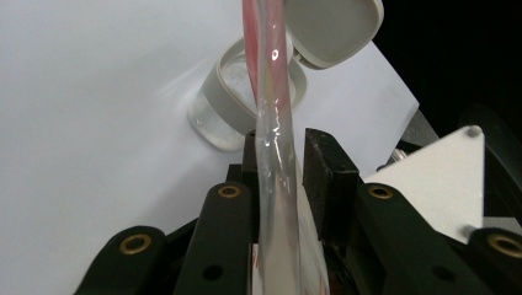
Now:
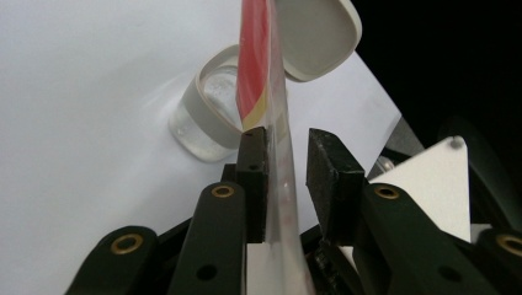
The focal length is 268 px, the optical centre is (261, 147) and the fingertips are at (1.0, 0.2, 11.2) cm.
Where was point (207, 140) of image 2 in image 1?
[227, 129]
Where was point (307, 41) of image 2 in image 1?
[326, 26]
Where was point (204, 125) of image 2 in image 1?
[225, 114]
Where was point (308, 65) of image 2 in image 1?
[326, 52]
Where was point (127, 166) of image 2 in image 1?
[148, 157]
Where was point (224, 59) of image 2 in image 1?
[241, 48]
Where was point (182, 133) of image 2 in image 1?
[201, 123]
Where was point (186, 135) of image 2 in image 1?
[205, 125]
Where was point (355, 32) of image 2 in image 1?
[377, 14]
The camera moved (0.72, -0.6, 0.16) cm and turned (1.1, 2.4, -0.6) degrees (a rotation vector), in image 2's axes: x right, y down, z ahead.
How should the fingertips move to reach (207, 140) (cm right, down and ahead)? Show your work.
Match in image 1: (227, 129)
Lens distortion: small
Without the rotation = (227, 129) rotated by (-1.1, -2.4, 0.6) degrees = (216, 134)
Parallax in x = 216 − 207 = 9 px, too small to triangulate
Depth by eye ≈ 24.3 cm
Right of the camera = (x − centre x) × depth ÷ focal length = (207 − 261) × 24.3 ÷ 268 = -4.9 cm
Down from the camera = (y − centre y) × depth ÷ focal length = (140 − 147) × 24.3 ÷ 268 = -0.6 cm
Offset = (right, down, depth) − fingertips = (-4.9, -0.6, 24.3) − (1.0, 0.2, 11.2) = (-5.9, -0.8, 13.1) cm
Would the fingertips close on that exact spot? no
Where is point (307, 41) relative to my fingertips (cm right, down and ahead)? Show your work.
Match in image 1: (326, 26)
Lens distortion: small
Without the rotation = (326, 26) rotated by (-1.1, -2.4, 0.6) degrees = (315, 34)
Parallax in x = 315 − 307 = 8 px, too small to triangulate
Depth by eye ≈ 21.5 cm
Right of the camera = (x − centre x) × depth ÷ focal length = (307 − 261) × 21.5 ÷ 268 = 3.7 cm
Down from the camera = (y − centre y) × depth ÷ focal length = (41 − 147) × 21.5 ÷ 268 = -8.5 cm
Offset = (right, down, depth) − fingertips = (3.7, -8.5, 21.5) − (1.0, 0.2, 11.2) = (2.7, -8.7, 10.3) cm
Would the fingertips close on that exact spot? no
